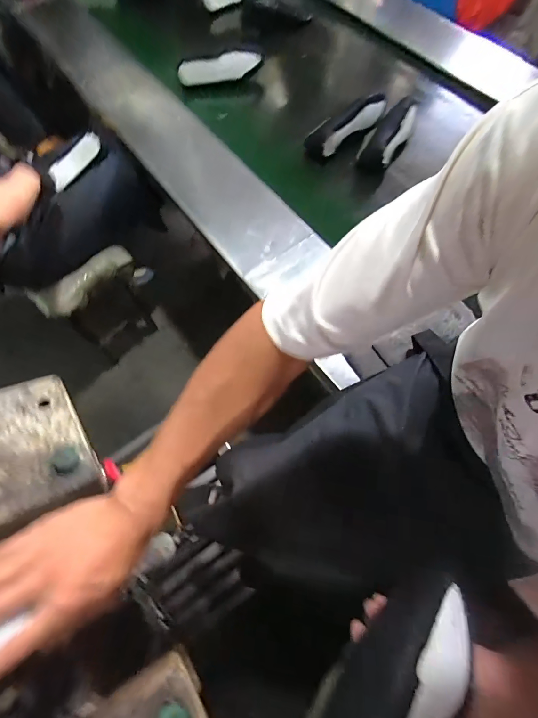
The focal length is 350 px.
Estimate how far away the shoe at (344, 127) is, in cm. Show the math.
Edges: (306, 154), (385, 97)
Physical size across the line of sight ~ 27.8 cm
Apparent size = sqrt((385 - 306)**2 + (154 - 97)**2) = 97 px
Depth = focal length * physical size / apparent size = 350 * 27.8 / 97 = 100.3 cm
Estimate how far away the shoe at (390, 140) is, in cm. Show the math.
Edges: (415, 99), (362, 172)
Physical size across the line of sight ~ 26.2 cm
Apparent size = sqrt((415 - 362)**2 + (172 - 99)**2) = 90 px
Depth = focal length * physical size / apparent size = 350 * 26.2 / 90 = 101.9 cm
